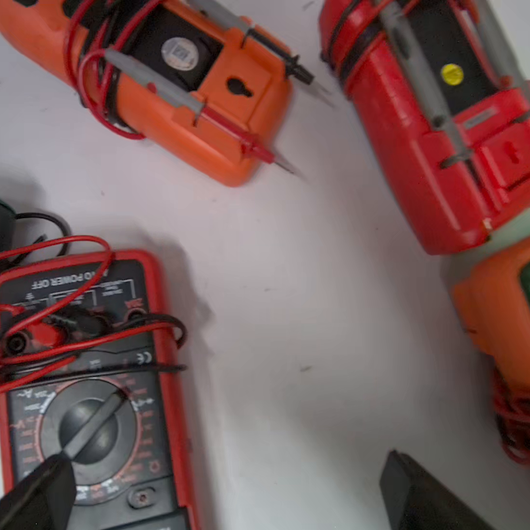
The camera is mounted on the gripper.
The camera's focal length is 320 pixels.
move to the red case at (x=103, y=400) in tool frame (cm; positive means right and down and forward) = (-5.9, 2.5, 5.0)
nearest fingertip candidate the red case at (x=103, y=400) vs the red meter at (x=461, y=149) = red case
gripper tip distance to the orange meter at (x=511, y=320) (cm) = 16.9
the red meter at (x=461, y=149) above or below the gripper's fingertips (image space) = above
